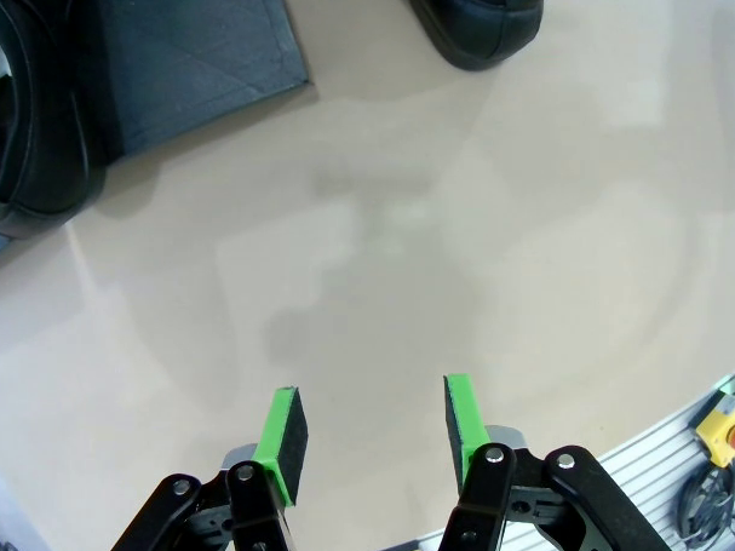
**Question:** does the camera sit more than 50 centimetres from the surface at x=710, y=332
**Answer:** No.

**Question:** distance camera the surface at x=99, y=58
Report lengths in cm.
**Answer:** Somewhere near 21.3 centimetres.

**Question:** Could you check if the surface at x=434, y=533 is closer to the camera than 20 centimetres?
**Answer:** No.

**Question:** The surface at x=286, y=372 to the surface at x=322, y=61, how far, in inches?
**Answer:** Roughly 9.0 inches in a straight line.

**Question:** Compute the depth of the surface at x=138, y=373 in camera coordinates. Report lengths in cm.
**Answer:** Depth: 31.4 centimetres.

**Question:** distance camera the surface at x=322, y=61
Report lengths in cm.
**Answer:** Around 28.9 centimetres.

